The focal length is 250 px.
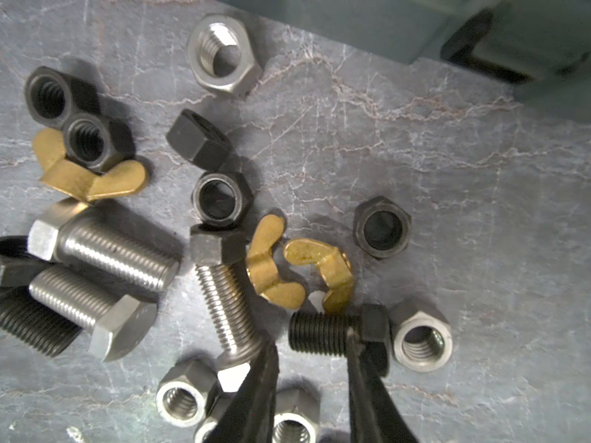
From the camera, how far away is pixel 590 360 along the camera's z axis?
105 millimetres

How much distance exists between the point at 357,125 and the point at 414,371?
10.8 centimetres

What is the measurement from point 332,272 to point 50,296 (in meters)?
0.123

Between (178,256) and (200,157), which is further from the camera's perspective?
(178,256)

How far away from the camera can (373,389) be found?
0.070m

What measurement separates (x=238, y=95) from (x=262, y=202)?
0.041m

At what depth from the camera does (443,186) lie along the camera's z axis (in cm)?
10.0

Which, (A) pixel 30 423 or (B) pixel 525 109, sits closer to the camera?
(B) pixel 525 109

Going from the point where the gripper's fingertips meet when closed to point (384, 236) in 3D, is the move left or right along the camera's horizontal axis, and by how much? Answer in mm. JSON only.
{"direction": "right", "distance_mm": 29}

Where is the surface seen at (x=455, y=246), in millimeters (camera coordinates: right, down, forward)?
(68, 10, 104)

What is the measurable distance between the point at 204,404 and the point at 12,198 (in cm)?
13.0

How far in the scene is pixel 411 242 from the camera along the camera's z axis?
0.348 feet

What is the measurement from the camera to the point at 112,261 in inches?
4.17

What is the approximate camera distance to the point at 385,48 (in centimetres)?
9.3

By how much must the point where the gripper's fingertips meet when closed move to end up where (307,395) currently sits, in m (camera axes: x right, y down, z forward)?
(-0.003, 0.031, 0.029)

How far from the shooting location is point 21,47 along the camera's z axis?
11.1 cm

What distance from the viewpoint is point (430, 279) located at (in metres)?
0.108

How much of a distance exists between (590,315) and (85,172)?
8.59 inches

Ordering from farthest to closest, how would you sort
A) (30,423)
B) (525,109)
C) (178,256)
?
(30,423), (178,256), (525,109)

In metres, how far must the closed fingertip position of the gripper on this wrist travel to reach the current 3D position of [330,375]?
0.035

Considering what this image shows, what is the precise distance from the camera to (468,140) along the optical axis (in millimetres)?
96

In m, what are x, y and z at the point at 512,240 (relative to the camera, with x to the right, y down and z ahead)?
(0.090, 0.007, 0.101)

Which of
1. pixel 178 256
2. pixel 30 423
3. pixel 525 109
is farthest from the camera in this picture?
pixel 30 423

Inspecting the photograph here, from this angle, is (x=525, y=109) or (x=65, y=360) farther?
(x=65, y=360)

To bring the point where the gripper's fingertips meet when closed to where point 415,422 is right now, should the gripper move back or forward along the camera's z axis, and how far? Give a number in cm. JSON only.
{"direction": "forward", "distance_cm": 2.5}

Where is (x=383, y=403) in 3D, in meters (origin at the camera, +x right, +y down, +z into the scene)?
(0.023, 0.045, 0.066)

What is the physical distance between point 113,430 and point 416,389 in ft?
0.535
